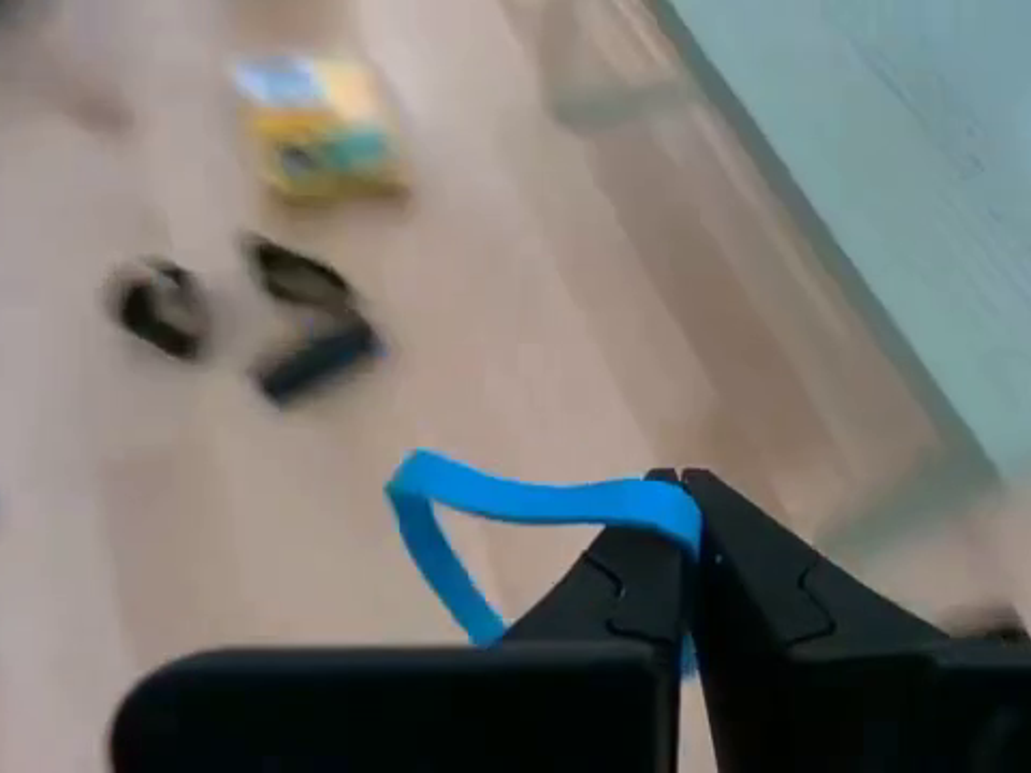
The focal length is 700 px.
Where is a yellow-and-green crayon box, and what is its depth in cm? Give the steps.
Position in the image: (318, 117)
Opposite edges: (248, 132), (394, 118)
Apparent size = sqrt((394 - 248)^2 + (132 - 118)^2) = 147 px
True size: about 8.1 cm
Depth = focal length * true size / apparent size = 700 * 8.1 / 147 = 38.6 cm
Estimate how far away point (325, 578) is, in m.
0.298
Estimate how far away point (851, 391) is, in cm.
38.1
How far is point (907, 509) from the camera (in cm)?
23.7
